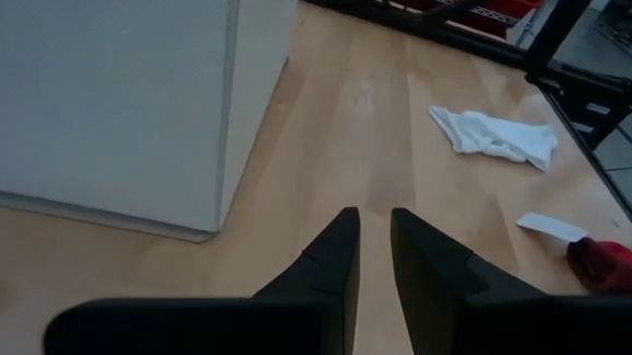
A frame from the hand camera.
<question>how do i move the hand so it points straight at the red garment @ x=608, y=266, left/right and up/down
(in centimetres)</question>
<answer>The move is 18.7cm right and 10.6cm down.</answer>
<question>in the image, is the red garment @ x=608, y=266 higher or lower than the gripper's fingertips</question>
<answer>In the image, the red garment @ x=608, y=266 appears lower than the gripper's fingertips.</answer>
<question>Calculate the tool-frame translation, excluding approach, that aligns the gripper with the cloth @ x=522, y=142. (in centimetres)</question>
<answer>The gripper should go 20.2cm right and 6.3cm down.</answer>
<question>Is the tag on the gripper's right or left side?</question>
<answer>Easy: right.</answer>
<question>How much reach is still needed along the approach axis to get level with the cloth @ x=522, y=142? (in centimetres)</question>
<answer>30.9cm along the approach axis.</answer>
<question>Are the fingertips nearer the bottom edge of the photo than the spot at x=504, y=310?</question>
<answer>No.</answer>
